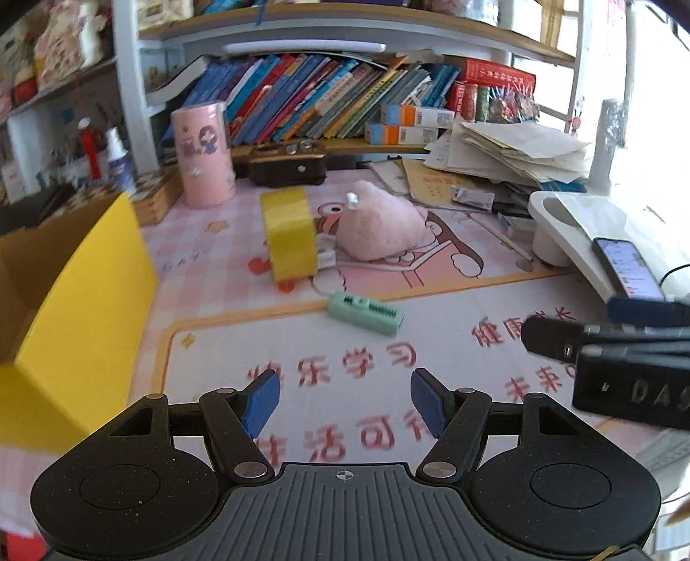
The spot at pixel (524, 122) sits 56.4 centimeters from the camera.
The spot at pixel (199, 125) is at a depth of 36.7 centimeters.
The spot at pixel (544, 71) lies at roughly 56.0 centimeters from the camera.
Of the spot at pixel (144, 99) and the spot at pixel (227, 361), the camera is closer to the spot at pixel (227, 361).
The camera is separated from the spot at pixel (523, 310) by 29.3 centimeters.
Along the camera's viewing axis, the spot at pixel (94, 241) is 18.9 centimeters out.
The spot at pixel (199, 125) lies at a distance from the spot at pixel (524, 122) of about 65.4 centimeters.
